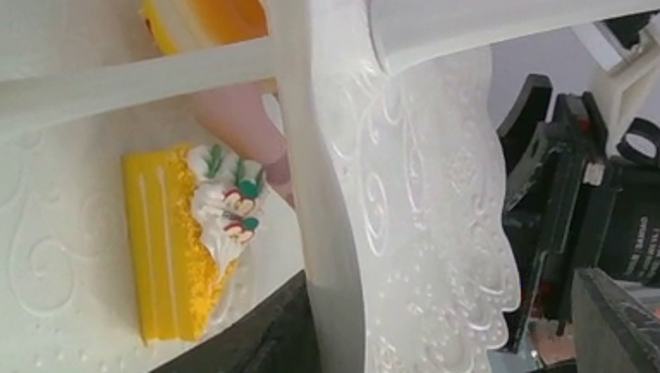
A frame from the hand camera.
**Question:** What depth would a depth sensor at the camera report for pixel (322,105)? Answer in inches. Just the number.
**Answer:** 4.3

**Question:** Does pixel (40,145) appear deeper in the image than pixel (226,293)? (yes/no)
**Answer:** no

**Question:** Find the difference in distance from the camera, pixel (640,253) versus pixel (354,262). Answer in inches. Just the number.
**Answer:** 7.3

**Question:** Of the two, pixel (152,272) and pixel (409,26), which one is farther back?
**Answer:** pixel (152,272)

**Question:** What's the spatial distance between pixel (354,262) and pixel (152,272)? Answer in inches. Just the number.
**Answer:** 7.5

